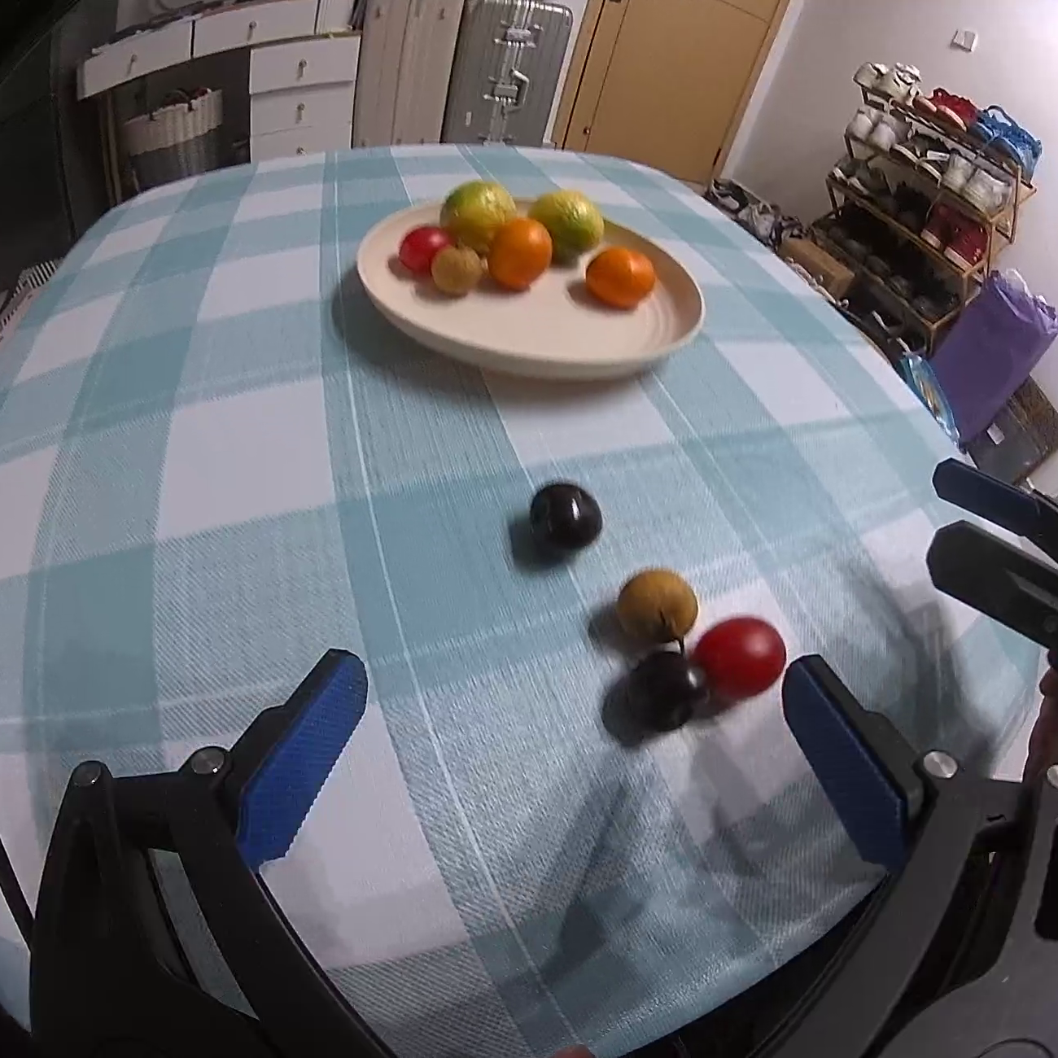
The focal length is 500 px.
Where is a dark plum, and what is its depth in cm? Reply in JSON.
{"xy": [565, 514], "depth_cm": 19.1}
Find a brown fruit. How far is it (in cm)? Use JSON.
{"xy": [657, 607], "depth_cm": 17.5}
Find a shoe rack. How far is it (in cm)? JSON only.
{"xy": [929, 203], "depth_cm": 129.1}
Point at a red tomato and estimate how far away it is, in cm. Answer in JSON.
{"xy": [739, 655], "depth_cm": 17.0}
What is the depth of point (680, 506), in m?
0.238
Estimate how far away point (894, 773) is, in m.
0.061
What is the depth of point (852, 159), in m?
1.479
